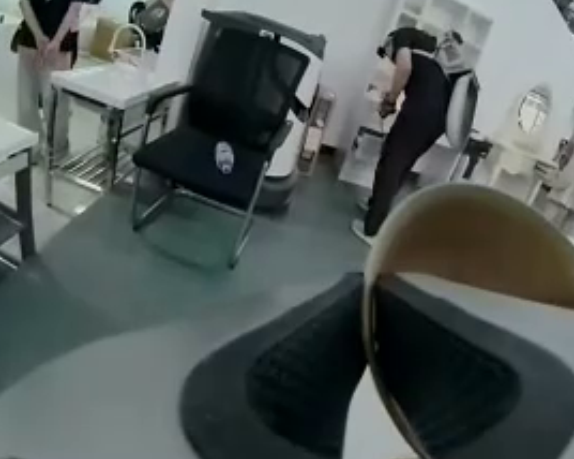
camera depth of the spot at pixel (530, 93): 269.2 cm.
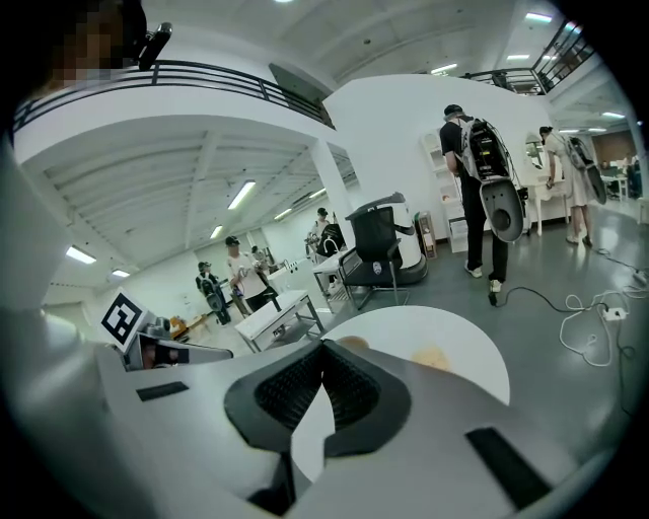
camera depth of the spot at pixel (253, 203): 403.0 cm.
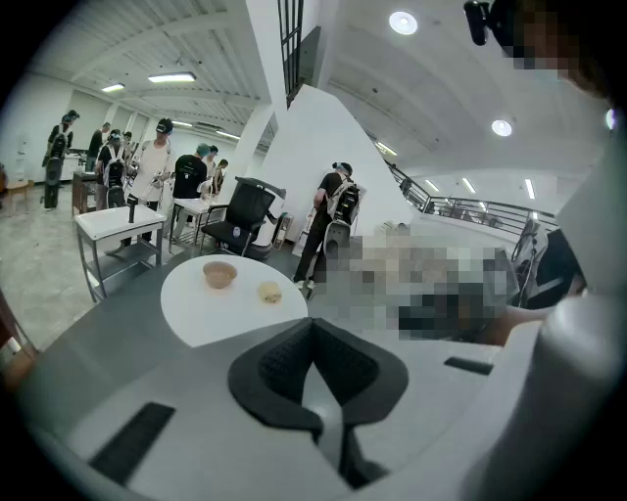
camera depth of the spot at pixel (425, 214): 523.0 cm.
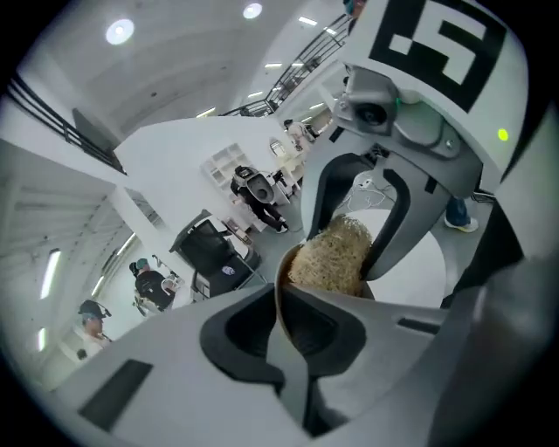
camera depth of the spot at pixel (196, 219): 147.1 cm.
